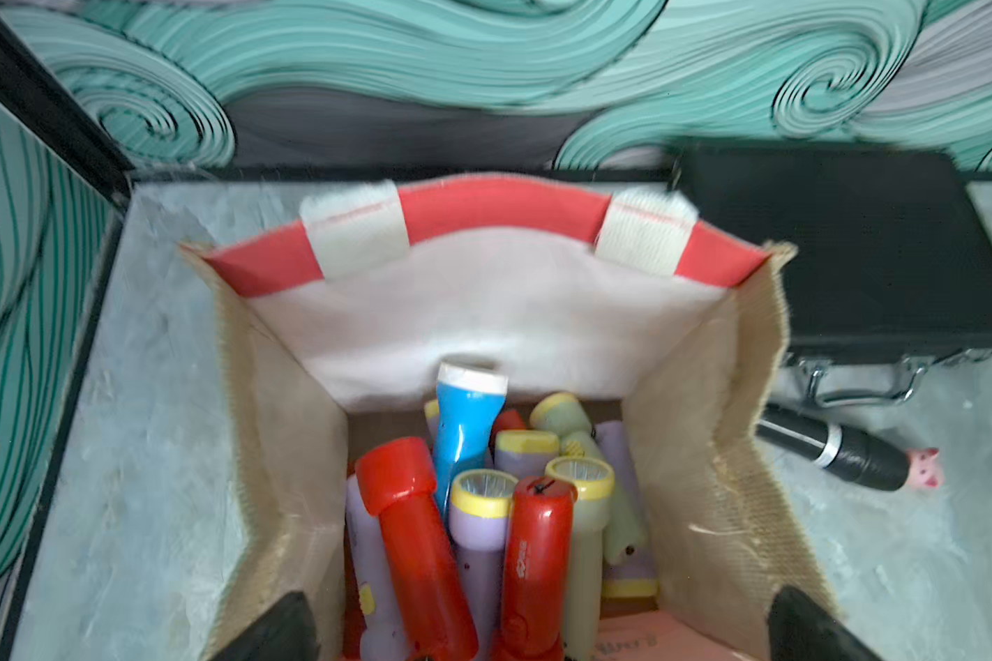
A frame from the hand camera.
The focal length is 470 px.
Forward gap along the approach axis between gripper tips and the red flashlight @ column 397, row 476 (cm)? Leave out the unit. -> 15.8
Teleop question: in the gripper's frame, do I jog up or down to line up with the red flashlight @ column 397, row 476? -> down
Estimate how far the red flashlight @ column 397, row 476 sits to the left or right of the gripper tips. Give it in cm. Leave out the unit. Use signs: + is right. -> -8.7
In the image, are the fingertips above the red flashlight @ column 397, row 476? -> no
